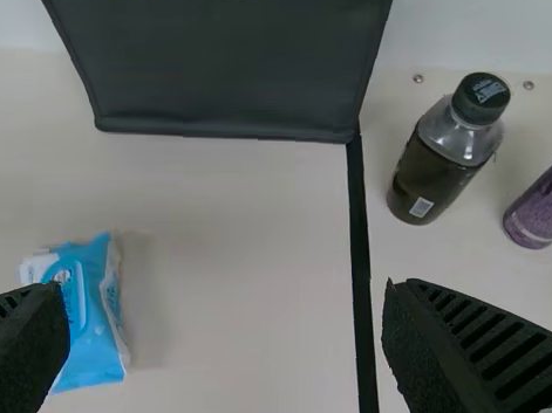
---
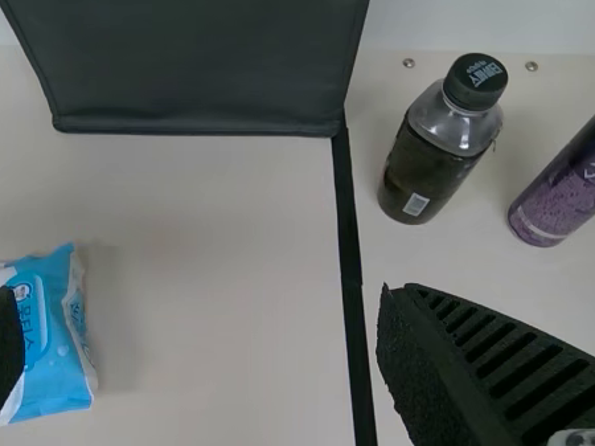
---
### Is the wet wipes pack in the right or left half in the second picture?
left

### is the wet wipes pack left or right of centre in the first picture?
left

